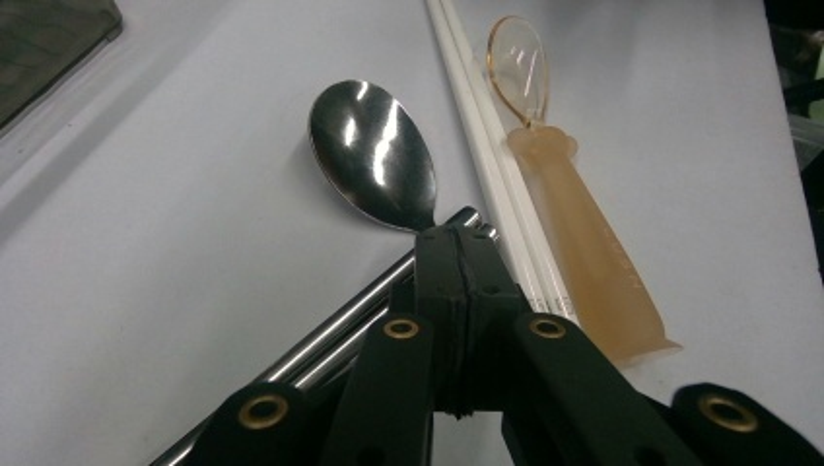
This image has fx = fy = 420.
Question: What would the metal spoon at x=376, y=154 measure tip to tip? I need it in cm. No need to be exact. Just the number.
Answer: 5

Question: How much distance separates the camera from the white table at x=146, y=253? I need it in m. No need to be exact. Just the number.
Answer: 0.12

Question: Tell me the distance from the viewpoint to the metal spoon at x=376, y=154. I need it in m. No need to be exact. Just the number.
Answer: 0.13

